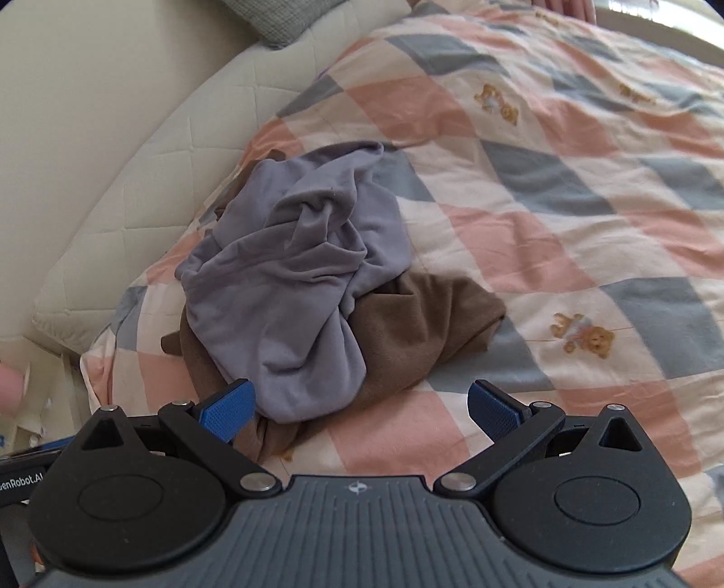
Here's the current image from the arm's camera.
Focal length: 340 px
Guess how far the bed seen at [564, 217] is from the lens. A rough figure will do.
~14 in
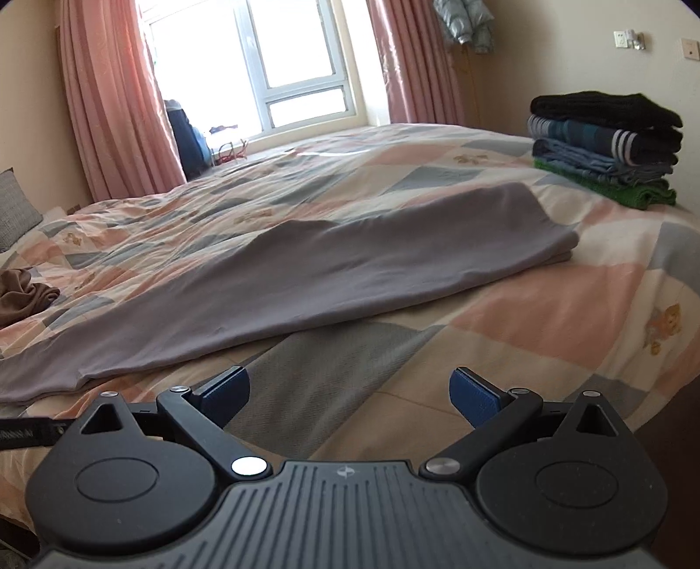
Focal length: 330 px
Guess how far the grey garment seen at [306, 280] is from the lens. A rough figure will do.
~13 in
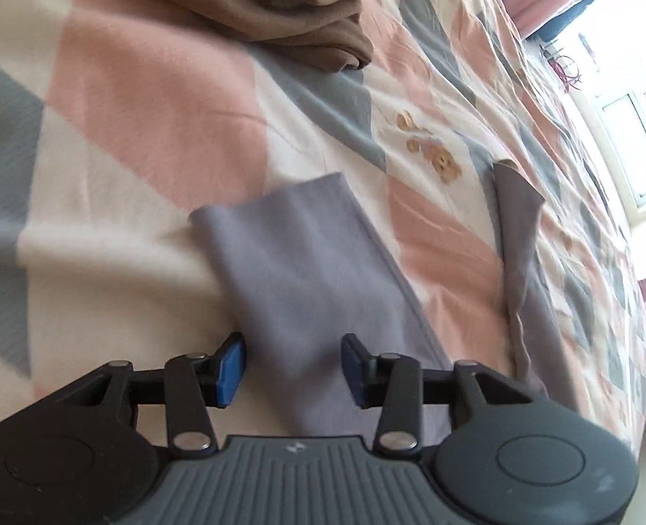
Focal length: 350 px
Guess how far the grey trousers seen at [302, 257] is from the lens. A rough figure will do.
~6 in
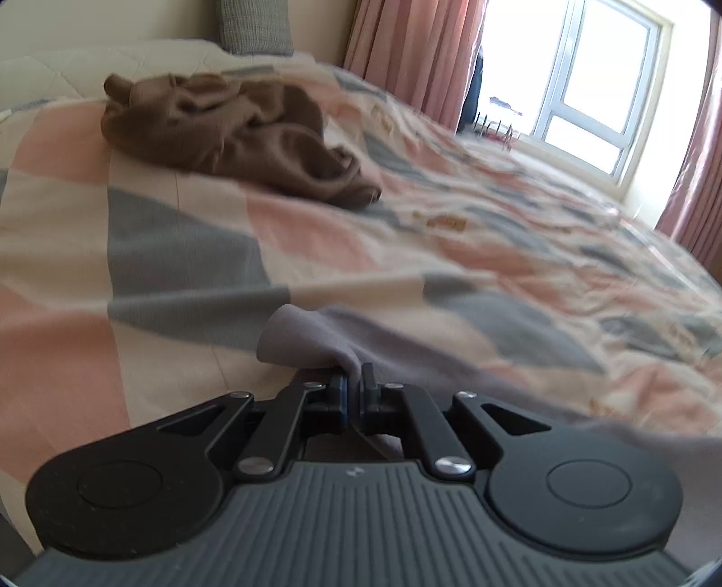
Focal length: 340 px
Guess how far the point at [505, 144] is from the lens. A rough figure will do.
~78 in
